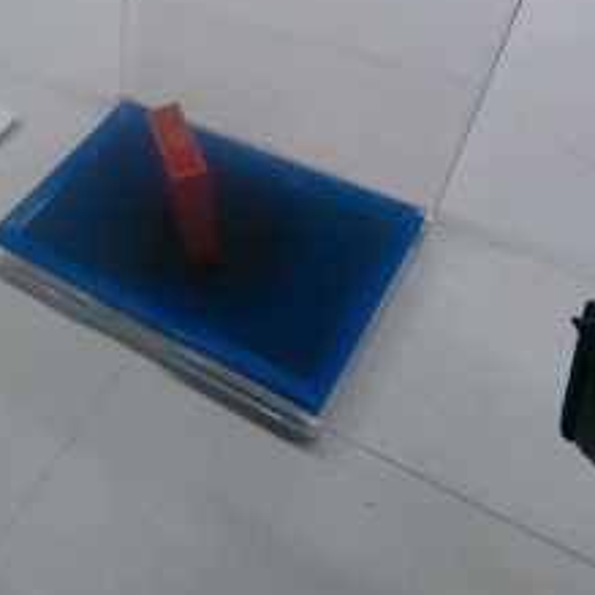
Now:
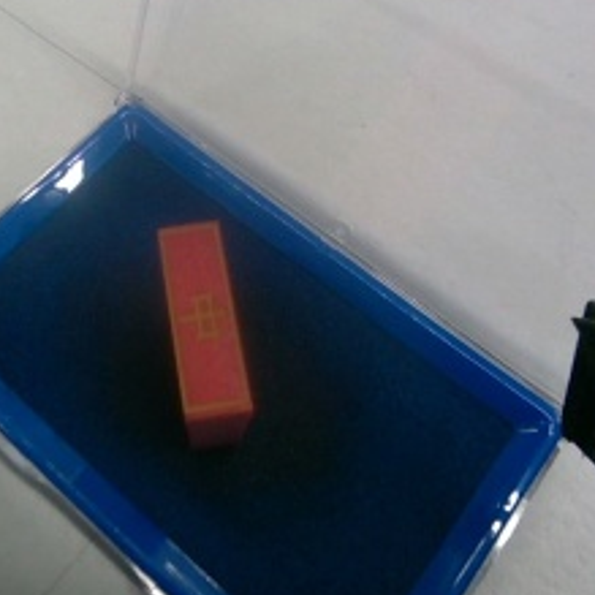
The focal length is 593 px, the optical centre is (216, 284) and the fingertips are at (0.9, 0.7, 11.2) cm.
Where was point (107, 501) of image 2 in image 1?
[142, 304]
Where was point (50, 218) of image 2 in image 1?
[83, 170]
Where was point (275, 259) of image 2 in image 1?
[229, 168]
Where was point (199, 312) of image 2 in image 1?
[173, 138]
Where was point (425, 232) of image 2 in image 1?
[328, 149]
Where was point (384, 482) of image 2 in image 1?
[315, 267]
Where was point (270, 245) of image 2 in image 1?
[224, 162]
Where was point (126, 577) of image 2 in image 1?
[162, 366]
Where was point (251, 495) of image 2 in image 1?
[232, 287]
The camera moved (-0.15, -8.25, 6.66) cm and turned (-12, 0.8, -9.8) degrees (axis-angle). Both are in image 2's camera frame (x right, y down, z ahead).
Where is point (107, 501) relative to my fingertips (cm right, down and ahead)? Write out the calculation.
Same point in image 1: (142, 304)
Lens distortion: small
With the camera's turn undone = (142, 304) rotated by (12, -0.8, 9.8) degrees = (141, 165)
Disparity in y = 165 - 501 = -336 px
Pixels from centre = 165 - 284 = -119 px
Depth = (focal length * move down - pixels from centre * move ahead) / disparity = (593 * (-8.25) - (-119) * 6.66) / (-336) = (-4892.25 - (-792.54)) / (-336) = -4099.71 / (-336) = 12.2 cm
Right of the camera = (x - centre x) * depth / focal length = (107 - 216) * 12.2 / 593 = -2.2 cm
Down from the camera = (y - centre y) * depth / focal length = (501 - 284) * 12.2 / 593 = 4.5 cm
Offset = (right, down, depth) - fingertips = (-2.2, 4.5, 12.2) - (0.9, 0.7, 11.2) = (-3.1, 3.8, 1.0) cm
Would closing now pinch that exact spot? no
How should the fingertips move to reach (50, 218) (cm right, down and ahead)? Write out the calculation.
Same point in image 1: (83, 170)
Lens distortion: small
With the camera's turn undone = (83, 170) rotated by (12, -0.8, 9.8) degrees = (99, 10)
Disparity in y = 10 - 218 = -208 px
Pixels from centre = 10 - 284 = -274 px
Depth = (focal length * move down - pixels from centre * move ahead) / disparity = (593 * (-8.25) - (-274) * 6.66) / (-208) = (-4892.25 - (-1824.84)) / (-208) = -3067.41 / (-208) = 14.7 cm
Right of the camera = (x - centre x) * depth / focal length = (50 - 216) * 14.7 / 593 = -4.1 cm
Down from the camera = (y - centre y) * depth / focal length = (218 - 284) * 14.7 / 593 = -1.6 cm
Offset = (right, down, depth) - fingertips = (-4.1, -1.6, 14.7) - (0.9, 0.7, 11.2) = (-5.0, -2.3, 3.5) cm
Would closing now pinch that exact spot? no
